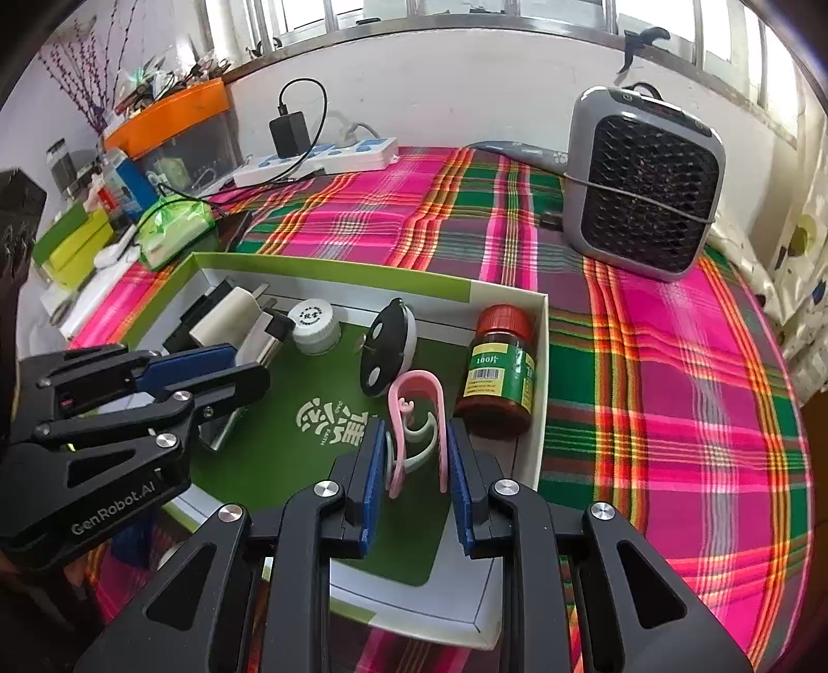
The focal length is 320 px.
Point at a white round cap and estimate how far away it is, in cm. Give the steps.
Location: (317, 333)
Edge pixels: (292, 336), (335, 318)
Span in pixels = sqrt((335 - 292)^2 + (336 - 318)^2) = 47 px
True span ≈ 2.4 cm
Depth = focal length * true span / span in pixels = 320 * 2.4 / 47 = 16.3 cm
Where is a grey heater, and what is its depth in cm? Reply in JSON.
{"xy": [645, 171], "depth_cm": 13.7}
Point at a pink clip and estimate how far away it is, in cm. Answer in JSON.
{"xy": [418, 382], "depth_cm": 12.7}
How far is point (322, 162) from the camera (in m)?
0.359
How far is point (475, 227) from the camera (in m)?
0.239
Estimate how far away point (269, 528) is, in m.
0.066
